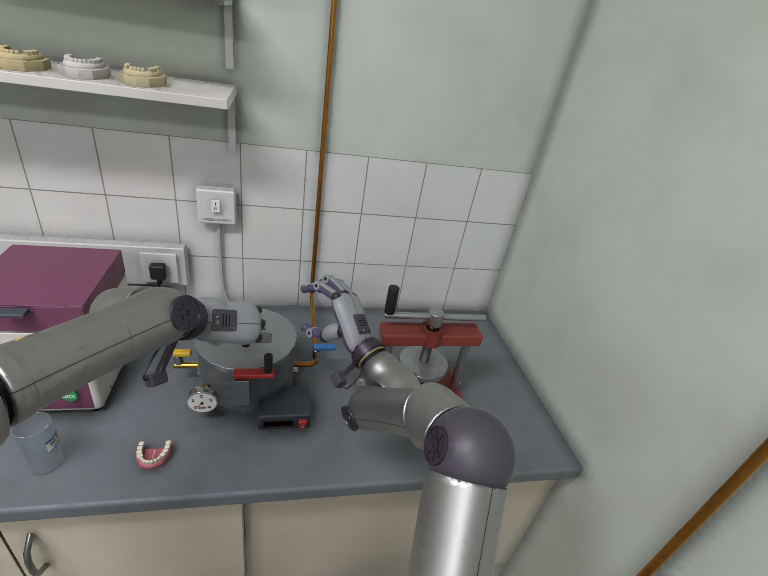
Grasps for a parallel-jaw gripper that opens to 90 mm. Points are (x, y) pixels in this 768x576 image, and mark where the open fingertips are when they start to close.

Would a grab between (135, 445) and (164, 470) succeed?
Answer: Yes

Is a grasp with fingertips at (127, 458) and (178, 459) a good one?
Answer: Yes

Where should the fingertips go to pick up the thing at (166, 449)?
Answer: [[150, 472], [154, 445]]

